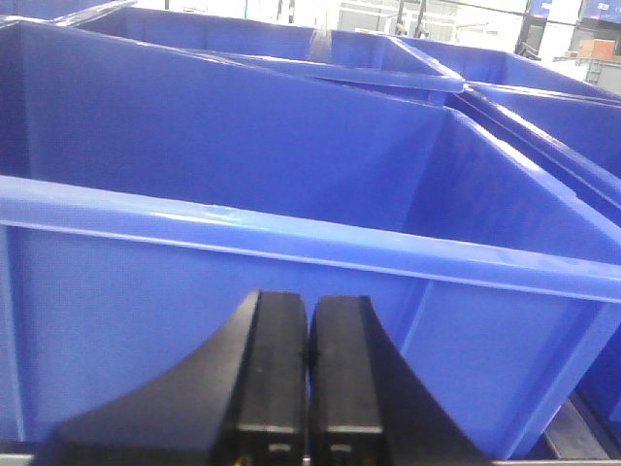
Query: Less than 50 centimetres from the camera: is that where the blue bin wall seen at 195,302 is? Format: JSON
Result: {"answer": true}
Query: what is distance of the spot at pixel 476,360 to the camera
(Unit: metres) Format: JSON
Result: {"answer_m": 0.277}
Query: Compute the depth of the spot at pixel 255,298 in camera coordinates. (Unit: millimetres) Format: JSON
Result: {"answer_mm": 113}
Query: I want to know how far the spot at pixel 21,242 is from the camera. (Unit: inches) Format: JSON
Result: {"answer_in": 8.4}
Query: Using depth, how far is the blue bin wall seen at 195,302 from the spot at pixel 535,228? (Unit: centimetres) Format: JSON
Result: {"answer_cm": 25.5}
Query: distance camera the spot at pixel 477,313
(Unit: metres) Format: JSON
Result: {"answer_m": 0.257}
